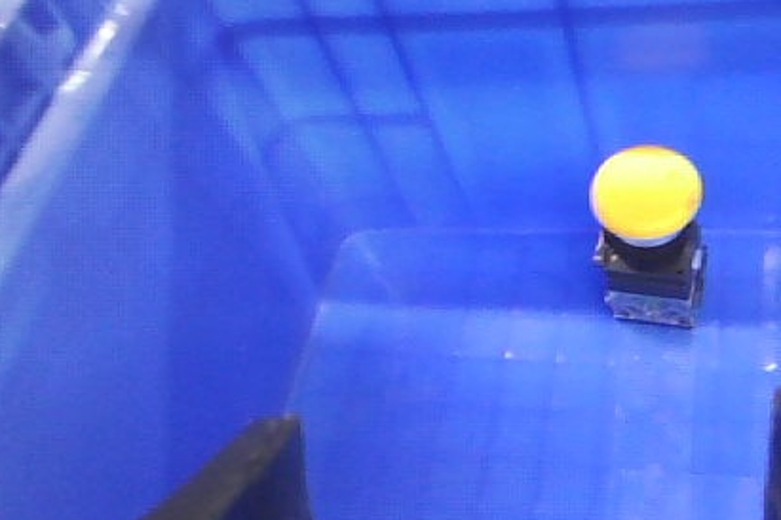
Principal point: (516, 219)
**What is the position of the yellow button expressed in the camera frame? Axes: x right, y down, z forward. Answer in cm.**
(4.5, -0.9, 32.6)

